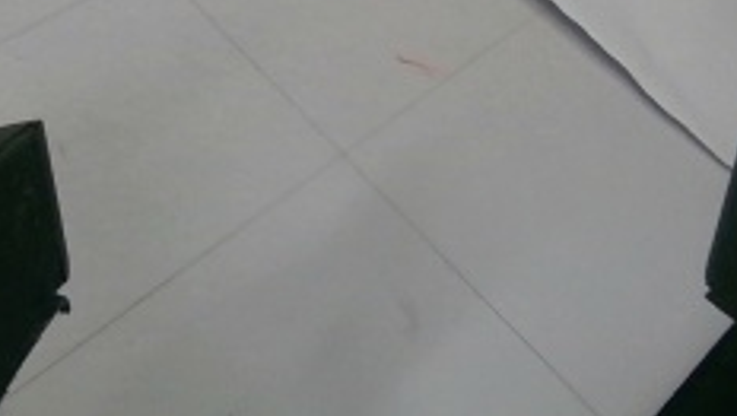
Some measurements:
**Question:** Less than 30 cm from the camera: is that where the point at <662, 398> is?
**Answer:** yes

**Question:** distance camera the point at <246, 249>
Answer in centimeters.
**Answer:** Estimated at 18.3 cm.

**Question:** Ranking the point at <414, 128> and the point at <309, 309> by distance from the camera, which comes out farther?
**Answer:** It's the point at <414, 128>.

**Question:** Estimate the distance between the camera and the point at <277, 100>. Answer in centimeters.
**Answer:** Somewhere near 20.6 cm.

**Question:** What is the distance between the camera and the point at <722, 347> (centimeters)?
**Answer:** Somewhere near 19.7 cm.

